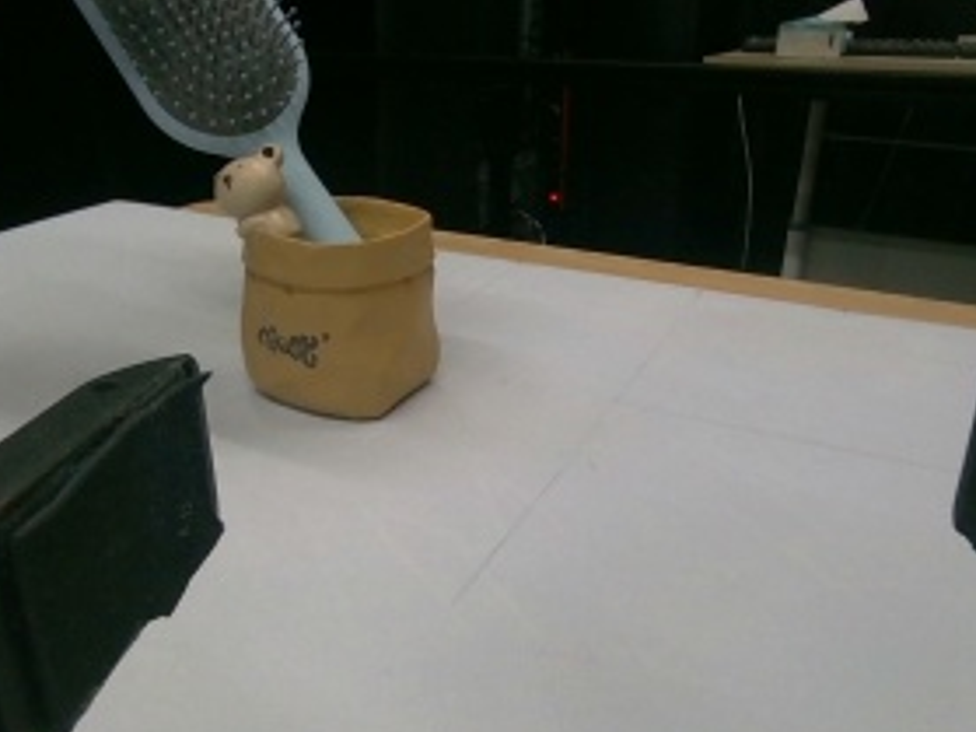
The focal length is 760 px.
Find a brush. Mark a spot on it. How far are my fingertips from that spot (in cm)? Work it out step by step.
Where the fingertips would meet: at (580, 405), depth ≈ 11.2 cm
Brush: at (180, 1), depth ≈ 29.9 cm
Forward = object depth - fingertip depth = 29.9 - 11.2 = 18.7 cm
Right of the fingertips ≈ -14.3 cm
Down from the fingertips ≈ -14.8 cm
Total distance = sqrt(forward^2 + right^2 + down^2) = sqrt(18.7^2 + (-14.3)^2 + (-14.8)^2) = 27.8 cm
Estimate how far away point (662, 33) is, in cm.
152.6
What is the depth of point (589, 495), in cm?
26.8
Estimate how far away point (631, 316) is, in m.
0.420
